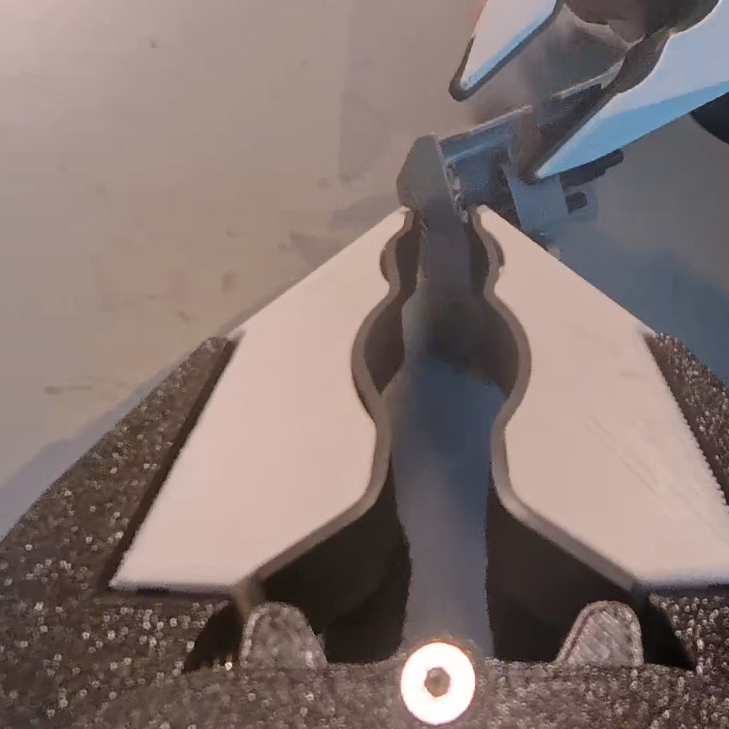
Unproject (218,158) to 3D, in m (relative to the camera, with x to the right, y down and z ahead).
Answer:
(-0.036, -0.053, 0.163)

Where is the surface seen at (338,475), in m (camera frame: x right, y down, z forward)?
(-0.002, 0.012, 0.078)

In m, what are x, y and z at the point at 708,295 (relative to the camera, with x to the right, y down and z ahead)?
(0.150, -0.031, 0.256)

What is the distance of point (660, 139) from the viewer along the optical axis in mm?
274

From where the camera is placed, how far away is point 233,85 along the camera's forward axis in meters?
0.170

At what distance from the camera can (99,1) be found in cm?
15.7

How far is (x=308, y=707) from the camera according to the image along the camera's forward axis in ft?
0.183

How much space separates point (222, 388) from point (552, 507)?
47mm

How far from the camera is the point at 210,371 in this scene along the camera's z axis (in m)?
0.094

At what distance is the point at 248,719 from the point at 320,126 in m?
0.158

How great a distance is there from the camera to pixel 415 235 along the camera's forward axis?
12.5 centimetres

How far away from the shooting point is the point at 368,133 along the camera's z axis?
0.188m

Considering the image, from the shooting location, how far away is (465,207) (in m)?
0.144

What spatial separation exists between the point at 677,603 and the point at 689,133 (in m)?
0.300

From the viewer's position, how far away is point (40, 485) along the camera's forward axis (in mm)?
130
